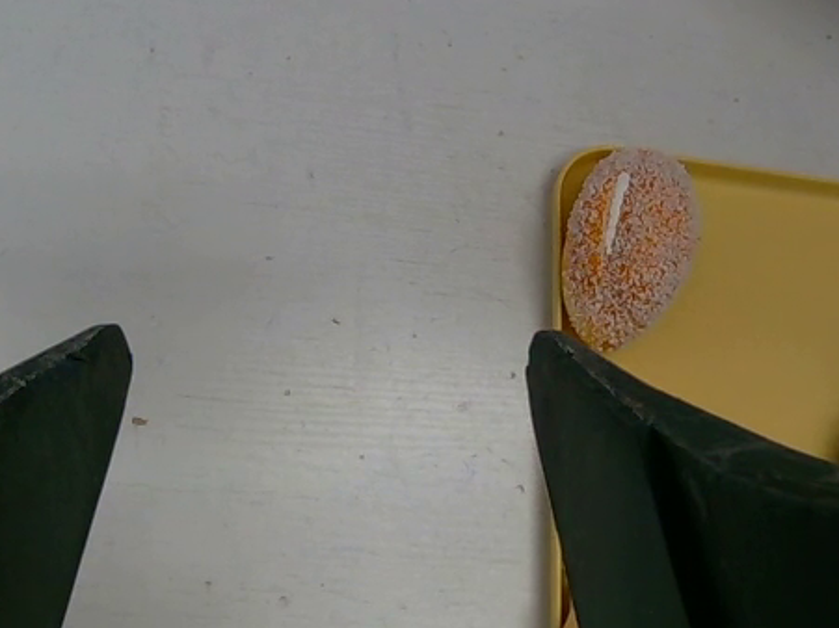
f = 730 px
What's the pinkish roll's width?
6.0 centimeters
Estimate the camera's range to the pinkish roll.
35.0 centimeters
